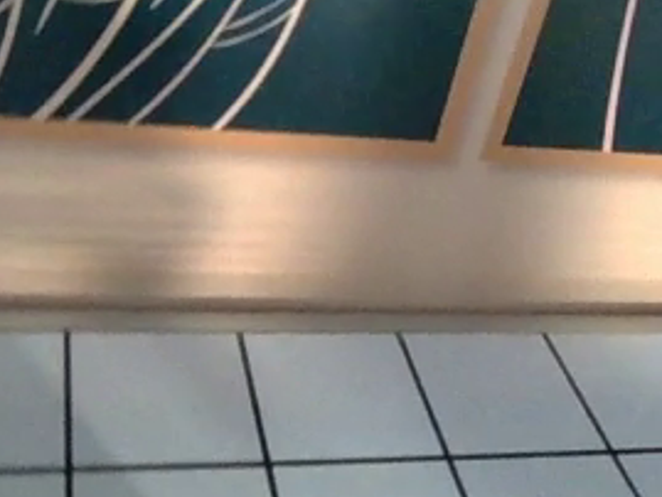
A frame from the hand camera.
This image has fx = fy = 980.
Question: in the picture how much farther away the spot at pixel (653, 284) is than the spot at pixel (143, 215)
Answer: 13.2 centimeters.

Question: Let me check the distance from the spot at pixel (466, 114) to the spot at pixel (143, 215).
Answer: 19.7 centimeters.

Question: how much deeper in the frame is the spot at pixel (328, 289) than the spot at pixel (116, 436)
Answer: 12.8 centimeters.

Question: How far away does the spot at pixel (466, 114) sit from the point where this was shot?
Answer: 57.0 centimeters.

Question: Please determine how far apart the spot at pixel (33, 269) and the spot at pixel (653, 284) are.
Answer: 41.9 centimeters.

